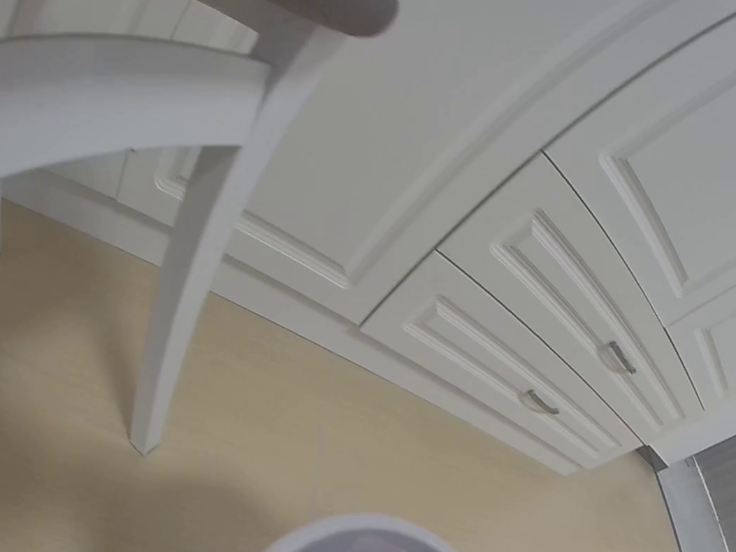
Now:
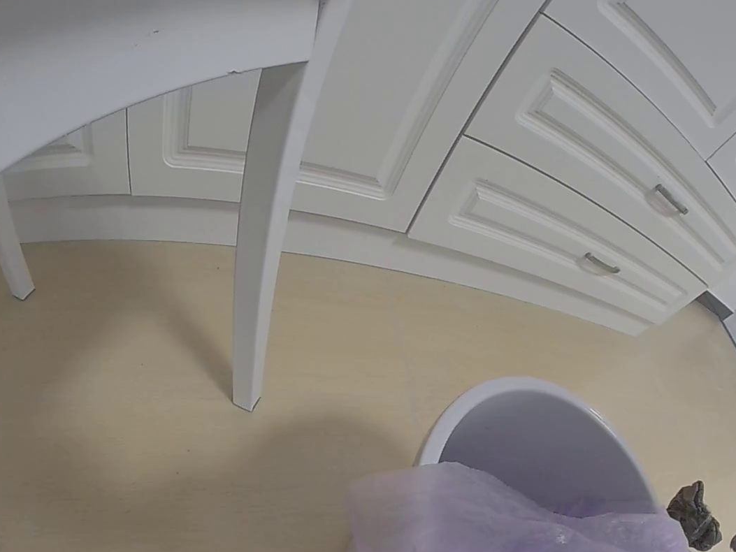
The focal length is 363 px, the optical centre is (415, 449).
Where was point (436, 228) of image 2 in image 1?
[389, 330]
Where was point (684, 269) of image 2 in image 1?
[622, 423]
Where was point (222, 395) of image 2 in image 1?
[122, 430]
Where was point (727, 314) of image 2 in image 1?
[662, 467]
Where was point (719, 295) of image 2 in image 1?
[657, 449]
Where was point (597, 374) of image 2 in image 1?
[514, 505]
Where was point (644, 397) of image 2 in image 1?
[557, 535]
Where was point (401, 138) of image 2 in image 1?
[377, 236]
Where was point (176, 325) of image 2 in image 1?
[107, 344]
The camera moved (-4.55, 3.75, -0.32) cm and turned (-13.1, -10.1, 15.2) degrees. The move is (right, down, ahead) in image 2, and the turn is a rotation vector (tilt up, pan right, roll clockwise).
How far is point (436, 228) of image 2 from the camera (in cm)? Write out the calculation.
In image 1: (389, 330)
Lens distortion: too large to triangulate
Estimated depth ~ 51.9 cm
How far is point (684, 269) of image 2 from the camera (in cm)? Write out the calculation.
In image 1: (622, 423)
Lens distortion: too large to triangulate
Estimated depth ~ 66.9 cm
